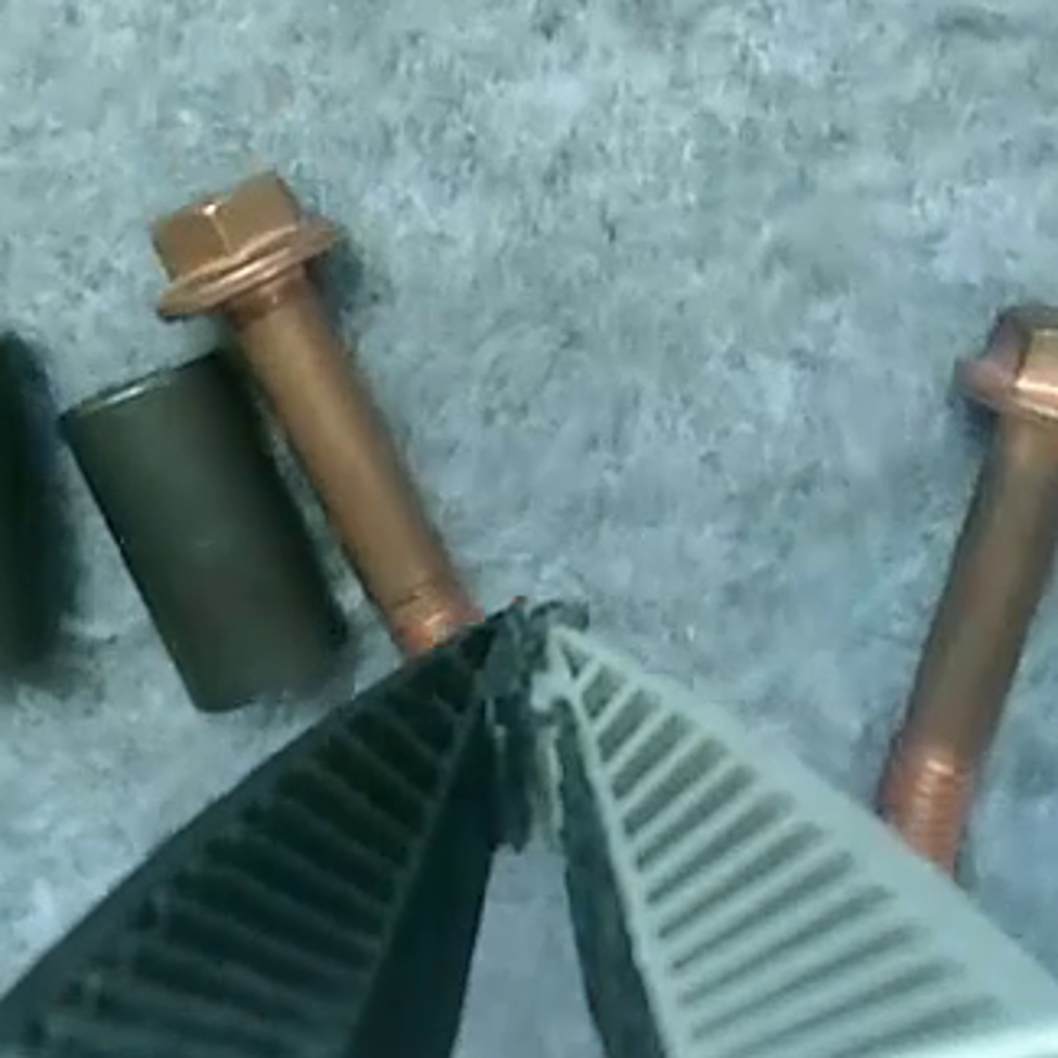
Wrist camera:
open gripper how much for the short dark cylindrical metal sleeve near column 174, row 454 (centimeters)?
1.8 cm.

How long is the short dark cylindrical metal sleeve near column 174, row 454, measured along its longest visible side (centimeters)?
3.4 cm.

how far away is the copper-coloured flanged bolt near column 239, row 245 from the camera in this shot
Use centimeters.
14.0 cm.

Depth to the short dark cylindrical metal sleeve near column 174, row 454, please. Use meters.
0.145 m.

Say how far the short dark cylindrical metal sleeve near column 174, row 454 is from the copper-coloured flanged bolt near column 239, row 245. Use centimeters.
2.2 cm.

